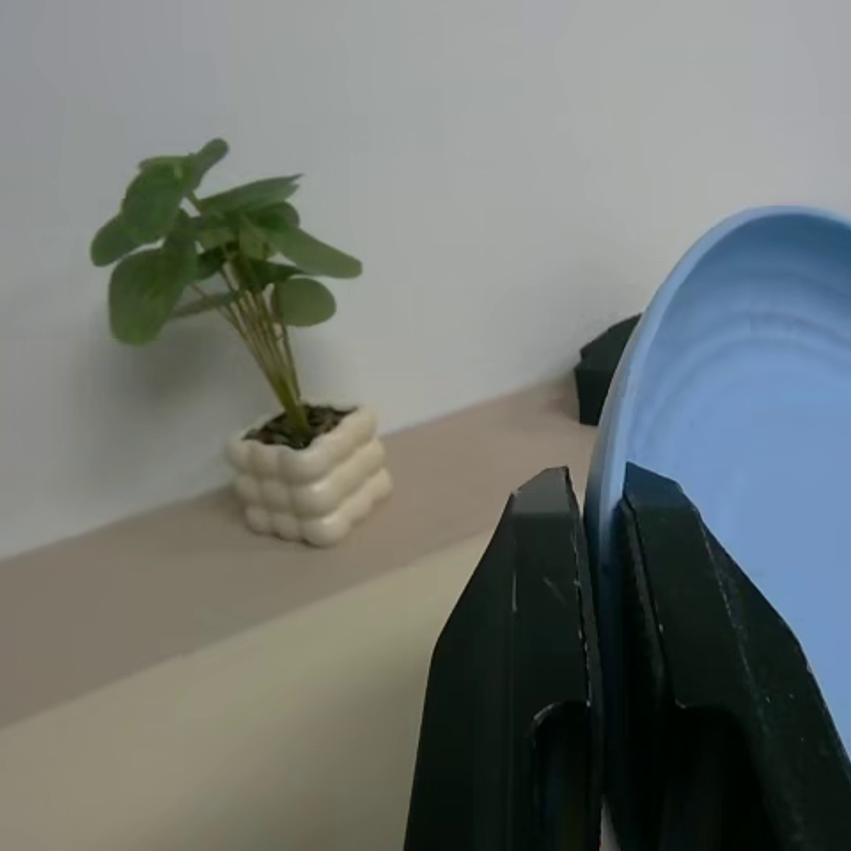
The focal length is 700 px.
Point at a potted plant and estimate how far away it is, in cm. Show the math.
Pixel: (295, 468)
Opposite edges: (140, 163), (379, 498)
Apparent size = sqrt((379 - 140)^2 + (498 - 163)^2) = 412 px
True size ≈ 27.8 cm
Distance = focal length * true size / apparent size = 700 * 27.8 / 412 = 47.2 cm
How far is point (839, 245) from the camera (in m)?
0.168
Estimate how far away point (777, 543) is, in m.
0.145
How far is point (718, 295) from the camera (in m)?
0.148
